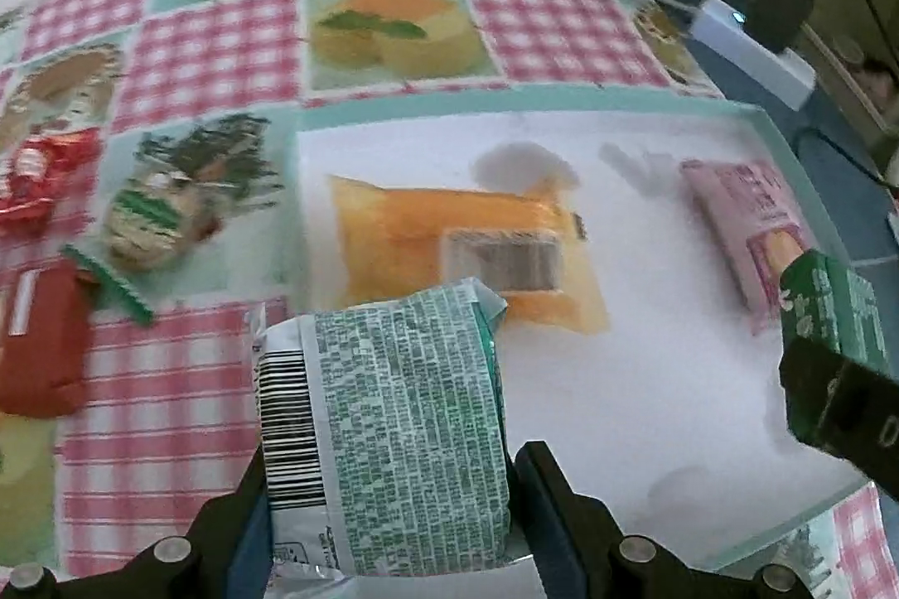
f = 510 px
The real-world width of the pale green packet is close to 1.9 in.
